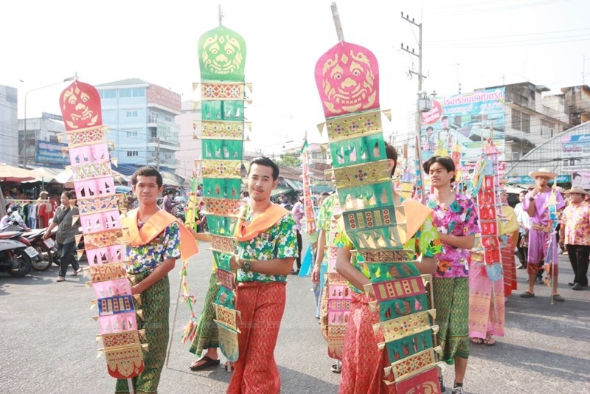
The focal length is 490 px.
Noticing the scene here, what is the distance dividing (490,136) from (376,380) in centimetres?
436

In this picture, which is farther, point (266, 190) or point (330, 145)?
point (266, 190)

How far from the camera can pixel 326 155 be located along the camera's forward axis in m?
2.43

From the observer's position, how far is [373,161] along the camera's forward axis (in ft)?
7.26

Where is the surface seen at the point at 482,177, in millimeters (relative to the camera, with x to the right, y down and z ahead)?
(2175, -226, 5648)

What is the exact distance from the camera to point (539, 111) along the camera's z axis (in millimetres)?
37469

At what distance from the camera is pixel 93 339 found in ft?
17.1

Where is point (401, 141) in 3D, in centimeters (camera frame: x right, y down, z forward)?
(640, -334, 2927)

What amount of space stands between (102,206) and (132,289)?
0.57 m

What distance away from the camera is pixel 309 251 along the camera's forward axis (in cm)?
684

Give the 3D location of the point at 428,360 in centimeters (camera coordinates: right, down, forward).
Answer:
(63, 77, 231)

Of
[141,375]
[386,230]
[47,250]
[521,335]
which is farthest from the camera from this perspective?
[47,250]

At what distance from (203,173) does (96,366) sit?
90.2 inches

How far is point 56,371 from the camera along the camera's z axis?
13.7ft

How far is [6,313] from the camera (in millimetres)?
6398

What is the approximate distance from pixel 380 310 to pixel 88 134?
219 cm

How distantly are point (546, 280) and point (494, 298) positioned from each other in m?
3.18

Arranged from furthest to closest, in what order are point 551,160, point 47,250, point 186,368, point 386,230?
point 551,160 → point 47,250 → point 186,368 → point 386,230

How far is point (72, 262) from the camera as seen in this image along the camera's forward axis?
980 centimetres

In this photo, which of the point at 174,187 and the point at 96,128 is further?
the point at 174,187

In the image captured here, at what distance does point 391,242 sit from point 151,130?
156ft

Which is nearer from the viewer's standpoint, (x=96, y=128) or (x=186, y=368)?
(x=96, y=128)

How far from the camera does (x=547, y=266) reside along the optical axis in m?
7.57
